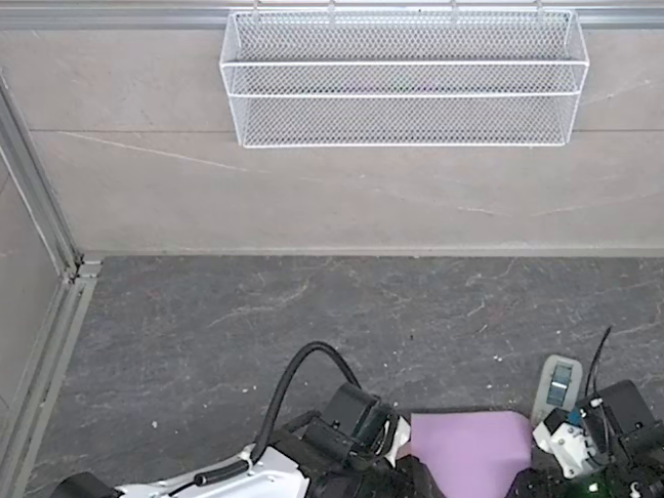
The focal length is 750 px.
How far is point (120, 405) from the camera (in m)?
1.05
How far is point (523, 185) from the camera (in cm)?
116.6
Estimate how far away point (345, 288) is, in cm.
119.1
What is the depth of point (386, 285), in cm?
119.4
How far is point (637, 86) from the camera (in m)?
1.03
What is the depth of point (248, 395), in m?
1.06
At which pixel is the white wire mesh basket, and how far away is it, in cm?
(282, 91), 95.2 cm
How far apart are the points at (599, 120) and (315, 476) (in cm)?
69.3
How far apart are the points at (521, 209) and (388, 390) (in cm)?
37.5
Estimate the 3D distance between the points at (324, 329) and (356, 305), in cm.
6.6
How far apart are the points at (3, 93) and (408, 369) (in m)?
0.67
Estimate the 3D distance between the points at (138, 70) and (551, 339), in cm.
69.6
